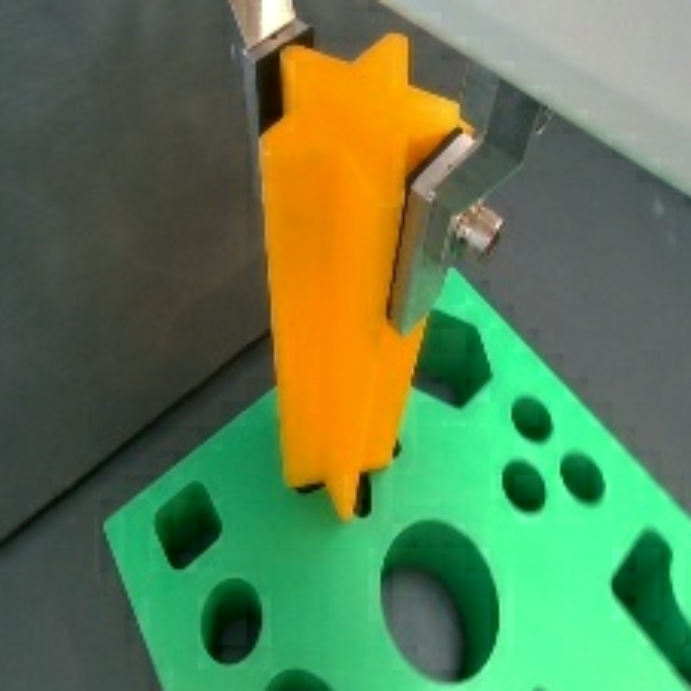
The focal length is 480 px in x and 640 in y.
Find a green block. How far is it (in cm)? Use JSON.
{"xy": [576, 585], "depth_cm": 20.7}
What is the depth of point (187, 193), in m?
0.289
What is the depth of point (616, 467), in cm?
23.4
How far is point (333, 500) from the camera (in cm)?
21.9
